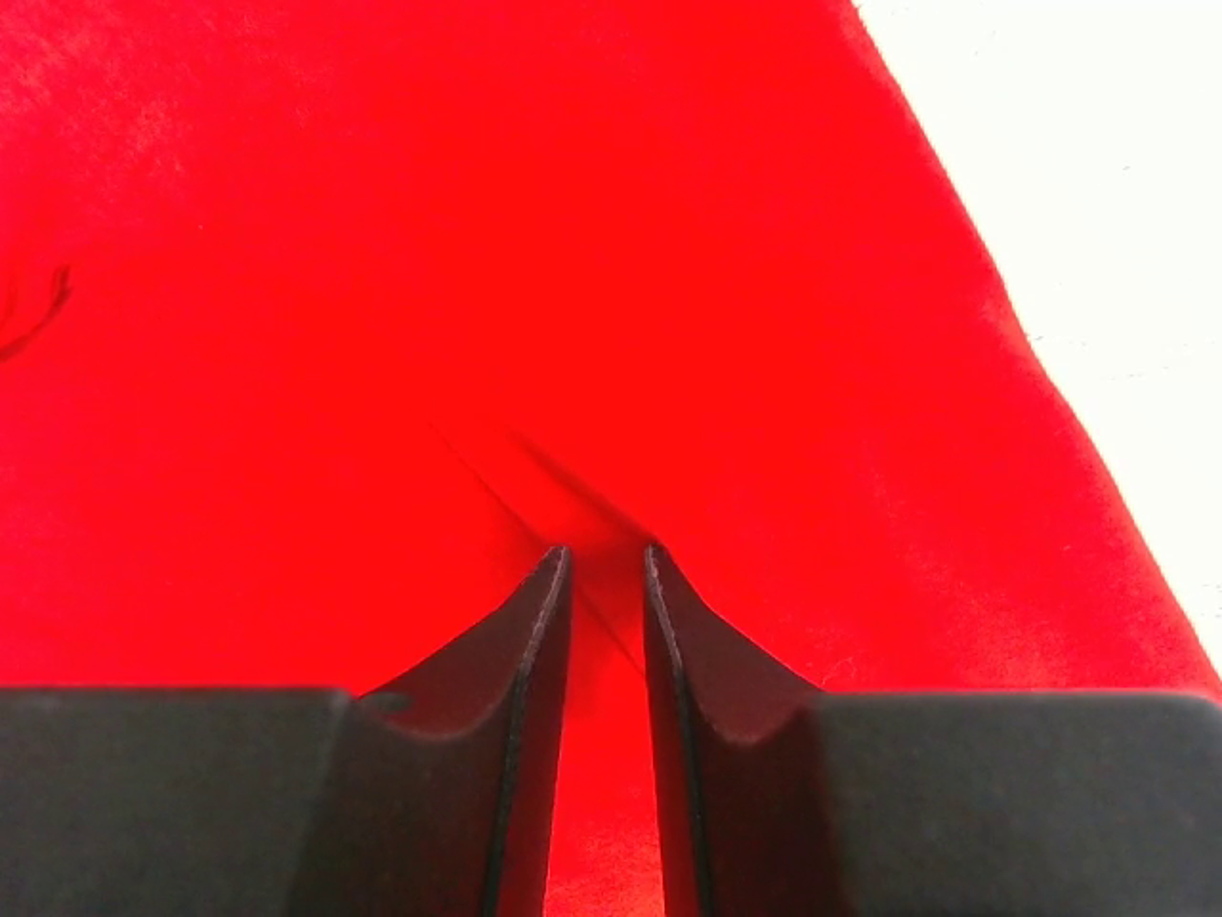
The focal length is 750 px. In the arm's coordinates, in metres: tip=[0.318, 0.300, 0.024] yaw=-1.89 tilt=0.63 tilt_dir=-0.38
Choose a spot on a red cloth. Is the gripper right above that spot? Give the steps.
Red cloth: pixel (455, 285)
Where the gripper would land: (603, 553)
Gap right in the image ≈ -0.027 m
Gap up in the image ≈ 0.053 m
Image right, in the arm's axes = (cos(yaw), sin(yaw)) = (cos(-1.89), sin(-1.89)) = (-0.314, -0.949)
Image up, in the arm's axes = (-sin(yaw), cos(yaw)) = (0.949, -0.314)
Move = gap right · image right + gap up · image up = -0.027 · (-0.314, -0.949) + 0.053 · (0.949, -0.314) = (0.059, 0.009) m
Target = tip + move = (0.318, 0.300) + (0.059, 0.009) = (0.377, 0.309) m
Distance to move = √(0.059² + 0.009²) = 0.060 m
Lined up (within 0.02 m)? 0.060 ≥ 0.02, so no
